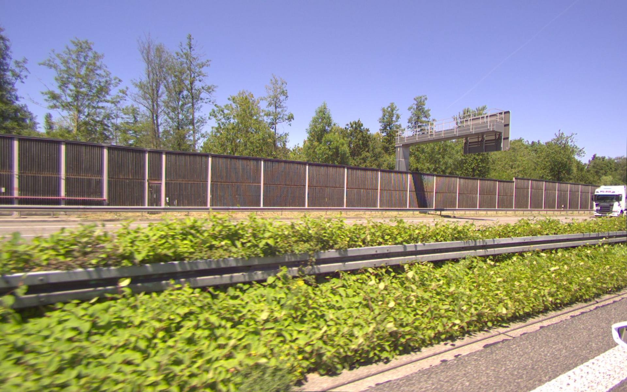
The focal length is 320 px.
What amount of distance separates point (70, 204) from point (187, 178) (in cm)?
680

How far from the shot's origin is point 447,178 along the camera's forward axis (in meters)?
36.6

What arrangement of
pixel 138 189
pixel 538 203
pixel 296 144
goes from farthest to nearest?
pixel 296 144, pixel 538 203, pixel 138 189

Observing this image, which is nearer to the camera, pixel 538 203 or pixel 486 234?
pixel 486 234

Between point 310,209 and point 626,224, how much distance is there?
20.4 meters

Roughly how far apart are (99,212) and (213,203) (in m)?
6.96

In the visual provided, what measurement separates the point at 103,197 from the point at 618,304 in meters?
22.8

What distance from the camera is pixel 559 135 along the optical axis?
52.0 m

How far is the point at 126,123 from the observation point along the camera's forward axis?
2503 centimetres

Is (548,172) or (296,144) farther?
(296,144)

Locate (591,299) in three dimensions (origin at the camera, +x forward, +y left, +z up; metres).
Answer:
(5.19, -4.46, -1.57)

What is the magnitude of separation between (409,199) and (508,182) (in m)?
19.0

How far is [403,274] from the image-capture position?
4.41 meters

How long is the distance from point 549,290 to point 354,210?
25039 millimetres

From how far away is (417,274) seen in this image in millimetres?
4496

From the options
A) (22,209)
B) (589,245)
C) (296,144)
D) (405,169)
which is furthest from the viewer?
(296,144)

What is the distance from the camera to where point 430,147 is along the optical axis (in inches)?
1524

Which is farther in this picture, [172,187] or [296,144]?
[296,144]

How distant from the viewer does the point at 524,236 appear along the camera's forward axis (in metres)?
6.79

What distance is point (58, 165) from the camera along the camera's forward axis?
18.4 m

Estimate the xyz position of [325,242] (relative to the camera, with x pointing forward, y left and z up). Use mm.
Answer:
(4373, -130, -582)

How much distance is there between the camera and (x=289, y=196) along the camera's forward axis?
2651 centimetres

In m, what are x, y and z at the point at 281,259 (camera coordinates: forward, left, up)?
(3.97, 0.43, -0.73)
